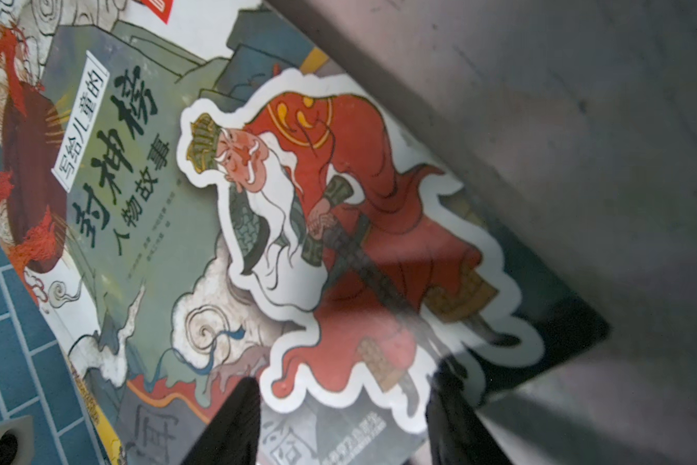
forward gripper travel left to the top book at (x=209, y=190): 41 mm
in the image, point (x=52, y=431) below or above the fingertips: below
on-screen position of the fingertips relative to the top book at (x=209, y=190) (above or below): below
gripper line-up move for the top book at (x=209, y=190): 40 mm left / 36 mm up
